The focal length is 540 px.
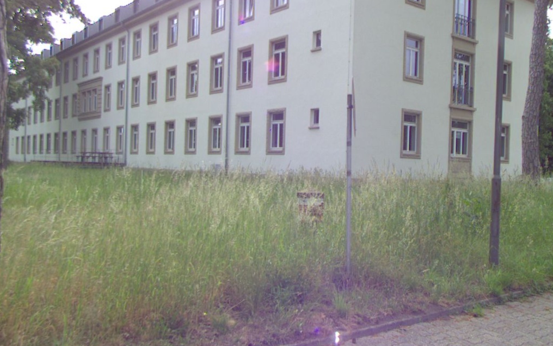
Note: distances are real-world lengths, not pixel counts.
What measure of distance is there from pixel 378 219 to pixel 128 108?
124 ft

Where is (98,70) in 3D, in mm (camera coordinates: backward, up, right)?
(-47597, 8727, -15709)

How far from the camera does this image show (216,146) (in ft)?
105

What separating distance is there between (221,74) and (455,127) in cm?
1332

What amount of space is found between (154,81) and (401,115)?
20.5 meters

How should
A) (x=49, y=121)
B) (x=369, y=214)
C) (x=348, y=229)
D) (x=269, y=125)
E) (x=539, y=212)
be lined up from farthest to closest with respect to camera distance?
1. (x=49, y=121)
2. (x=269, y=125)
3. (x=539, y=212)
4. (x=369, y=214)
5. (x=348, y=229)

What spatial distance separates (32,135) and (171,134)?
3606 cm

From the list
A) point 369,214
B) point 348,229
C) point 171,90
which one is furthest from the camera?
point 171,90

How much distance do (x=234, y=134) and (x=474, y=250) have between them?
24.5m

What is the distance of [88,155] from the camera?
1939 inches

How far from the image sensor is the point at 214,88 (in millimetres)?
32168

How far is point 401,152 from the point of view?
82.9 feet

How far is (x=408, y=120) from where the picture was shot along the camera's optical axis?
84.4ft

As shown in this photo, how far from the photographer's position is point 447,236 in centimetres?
682

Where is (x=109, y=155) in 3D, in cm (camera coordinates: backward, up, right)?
(-4337, 141, -1343)

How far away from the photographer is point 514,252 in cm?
677

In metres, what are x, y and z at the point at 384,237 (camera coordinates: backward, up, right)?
(-6.34, -0.73, 1.27)

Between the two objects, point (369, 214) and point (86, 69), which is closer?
point (369, 214)

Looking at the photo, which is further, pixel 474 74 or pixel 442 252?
pixel 474 74

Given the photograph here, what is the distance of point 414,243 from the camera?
20.2ft

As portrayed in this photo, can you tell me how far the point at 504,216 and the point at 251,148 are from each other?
71.6ft

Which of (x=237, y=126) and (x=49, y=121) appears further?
(x=49, y=121)

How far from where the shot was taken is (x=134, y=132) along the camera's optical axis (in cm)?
4162
